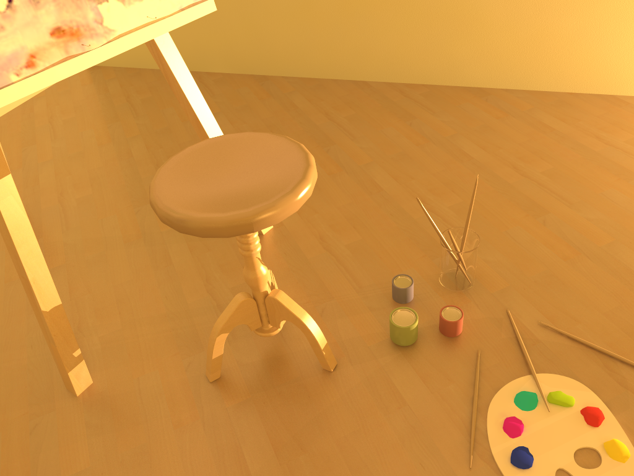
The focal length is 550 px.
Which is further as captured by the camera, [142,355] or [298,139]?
[298,139]

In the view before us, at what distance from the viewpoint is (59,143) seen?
2536 mm

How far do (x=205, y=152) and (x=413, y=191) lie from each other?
3.10 ft

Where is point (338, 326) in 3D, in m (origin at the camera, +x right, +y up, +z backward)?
(0.06, -0.24, -1.50)

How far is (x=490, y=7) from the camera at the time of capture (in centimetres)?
231

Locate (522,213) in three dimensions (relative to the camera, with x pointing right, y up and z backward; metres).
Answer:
(0.67, 0.08, -1.79)

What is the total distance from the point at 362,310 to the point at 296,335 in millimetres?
198

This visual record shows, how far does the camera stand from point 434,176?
201 cm

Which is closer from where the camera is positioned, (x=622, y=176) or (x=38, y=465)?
(x=38, y=465)

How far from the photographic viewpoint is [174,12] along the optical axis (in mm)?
1371

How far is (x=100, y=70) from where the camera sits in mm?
3216

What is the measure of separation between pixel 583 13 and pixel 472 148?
2.37ft

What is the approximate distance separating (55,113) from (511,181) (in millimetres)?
2248

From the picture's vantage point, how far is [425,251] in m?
1.70

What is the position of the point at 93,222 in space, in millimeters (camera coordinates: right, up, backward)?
(-815, 55, -2006)

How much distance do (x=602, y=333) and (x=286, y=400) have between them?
810 millimetres

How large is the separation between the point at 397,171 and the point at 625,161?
0.81 meters

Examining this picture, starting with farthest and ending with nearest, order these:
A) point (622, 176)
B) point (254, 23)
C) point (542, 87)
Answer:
point (254, 23)
point (542, 87)
point (622, 176)

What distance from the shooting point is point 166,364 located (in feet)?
4.78

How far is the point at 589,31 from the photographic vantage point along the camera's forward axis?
224cm

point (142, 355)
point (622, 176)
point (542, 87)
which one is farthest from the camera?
point (542, 87)

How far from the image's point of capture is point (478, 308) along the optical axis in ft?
4.91

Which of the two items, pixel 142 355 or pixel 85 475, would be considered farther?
pixel 142 355
